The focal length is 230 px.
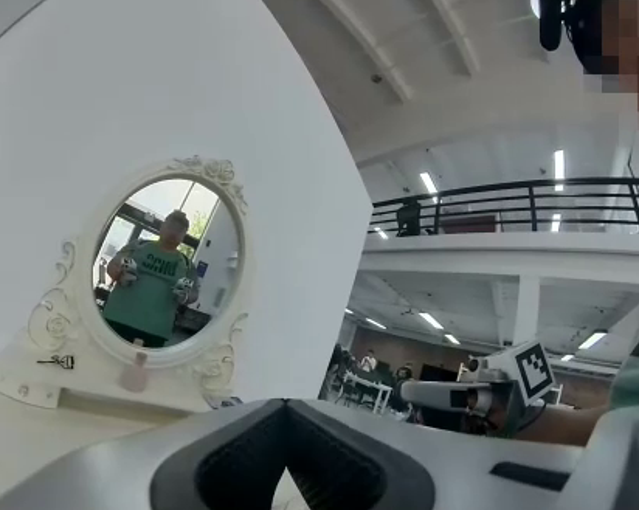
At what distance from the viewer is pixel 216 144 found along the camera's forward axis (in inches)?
29.26

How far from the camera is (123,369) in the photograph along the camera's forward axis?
0.474 meters

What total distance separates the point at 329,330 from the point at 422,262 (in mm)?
2300

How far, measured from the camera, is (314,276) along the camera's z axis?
1081 millimetres

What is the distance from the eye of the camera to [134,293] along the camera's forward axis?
0.564 m

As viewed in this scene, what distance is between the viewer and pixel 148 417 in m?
0.478

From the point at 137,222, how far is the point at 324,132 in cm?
100.0

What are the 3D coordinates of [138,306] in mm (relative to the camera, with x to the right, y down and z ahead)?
(-540, 143, 569)

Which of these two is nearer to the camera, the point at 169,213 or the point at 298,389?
the point at 169,213

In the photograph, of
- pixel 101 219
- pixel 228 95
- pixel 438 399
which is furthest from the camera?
pixel 228 95

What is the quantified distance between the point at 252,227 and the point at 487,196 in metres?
3.573

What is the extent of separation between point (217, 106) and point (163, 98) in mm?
196

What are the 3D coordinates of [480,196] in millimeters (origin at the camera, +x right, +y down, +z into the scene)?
(2343, -898, 3138)

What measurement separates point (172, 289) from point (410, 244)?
3.105m

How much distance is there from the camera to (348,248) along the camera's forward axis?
1297 millimetres

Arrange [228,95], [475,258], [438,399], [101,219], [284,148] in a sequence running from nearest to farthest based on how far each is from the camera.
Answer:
[438,399]
[101,219]
[228,95]
[284,148]
[475,258]

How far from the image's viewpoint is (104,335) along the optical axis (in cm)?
46.5

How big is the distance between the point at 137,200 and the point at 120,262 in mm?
193

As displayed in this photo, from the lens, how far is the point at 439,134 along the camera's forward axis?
3.761 metres

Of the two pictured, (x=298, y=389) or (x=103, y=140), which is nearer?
(x=103, y=140)

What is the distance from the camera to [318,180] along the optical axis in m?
1.131

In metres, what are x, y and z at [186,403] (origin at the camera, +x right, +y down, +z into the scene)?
(-0.405, 0.458, 0.565)

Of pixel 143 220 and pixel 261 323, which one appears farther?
pixel 261 323
